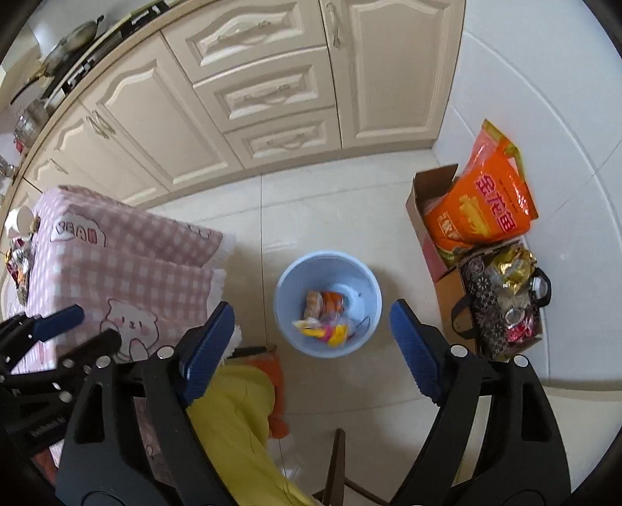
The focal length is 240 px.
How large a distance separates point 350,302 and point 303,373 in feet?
0.95

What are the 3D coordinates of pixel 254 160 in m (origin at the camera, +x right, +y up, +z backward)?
(-0.234, 0.317, -0.908)

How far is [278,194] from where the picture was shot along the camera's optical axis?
974 mm

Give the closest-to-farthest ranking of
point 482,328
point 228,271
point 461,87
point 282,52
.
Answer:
point 482,328 < point 282,52 < point 461,87 < point 228,271

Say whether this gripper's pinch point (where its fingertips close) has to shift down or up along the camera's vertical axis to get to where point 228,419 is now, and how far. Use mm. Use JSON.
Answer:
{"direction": "down", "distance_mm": 233}

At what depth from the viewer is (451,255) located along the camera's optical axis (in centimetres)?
66.7

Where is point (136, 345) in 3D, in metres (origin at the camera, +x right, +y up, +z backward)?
(-0.189, -0.114, -0.188)

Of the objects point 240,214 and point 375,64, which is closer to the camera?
point 375,64

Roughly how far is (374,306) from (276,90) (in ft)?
2.17

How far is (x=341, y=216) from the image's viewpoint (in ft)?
2.92

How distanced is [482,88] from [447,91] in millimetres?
196

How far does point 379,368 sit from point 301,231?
0.56m

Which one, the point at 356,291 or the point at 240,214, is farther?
the point at 240,214

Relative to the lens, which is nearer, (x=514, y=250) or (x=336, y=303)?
(x=514, y=250)

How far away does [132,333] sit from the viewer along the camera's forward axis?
18.7 centimetres

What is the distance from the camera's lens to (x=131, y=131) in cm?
62.1

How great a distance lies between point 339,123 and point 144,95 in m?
0.68

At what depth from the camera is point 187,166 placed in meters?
0.87

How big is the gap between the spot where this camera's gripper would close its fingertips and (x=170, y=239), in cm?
31.3

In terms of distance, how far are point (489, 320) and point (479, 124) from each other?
0.55m

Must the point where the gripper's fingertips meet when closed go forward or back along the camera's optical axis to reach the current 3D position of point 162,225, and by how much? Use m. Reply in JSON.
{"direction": "forward", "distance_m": 0.198}

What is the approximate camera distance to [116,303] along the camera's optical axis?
19.0 centimetres

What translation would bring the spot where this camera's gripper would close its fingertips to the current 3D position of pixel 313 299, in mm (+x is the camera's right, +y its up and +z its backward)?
(3, -144, -585)

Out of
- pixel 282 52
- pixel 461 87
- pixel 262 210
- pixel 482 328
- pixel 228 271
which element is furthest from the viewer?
pixel 262 210

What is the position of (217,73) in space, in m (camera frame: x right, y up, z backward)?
(-0.270, 0.472, -0.524)

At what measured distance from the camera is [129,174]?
2.696ft

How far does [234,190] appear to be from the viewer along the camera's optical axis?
102.5cm
